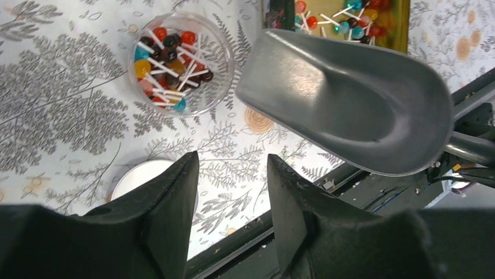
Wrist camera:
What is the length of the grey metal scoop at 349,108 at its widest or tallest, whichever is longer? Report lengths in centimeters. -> 13.9 centimeters
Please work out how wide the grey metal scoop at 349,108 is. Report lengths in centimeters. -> 7.7 centimeters
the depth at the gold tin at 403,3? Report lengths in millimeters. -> 337 millimeters
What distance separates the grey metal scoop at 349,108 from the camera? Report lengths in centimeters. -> 21.4 centimeters
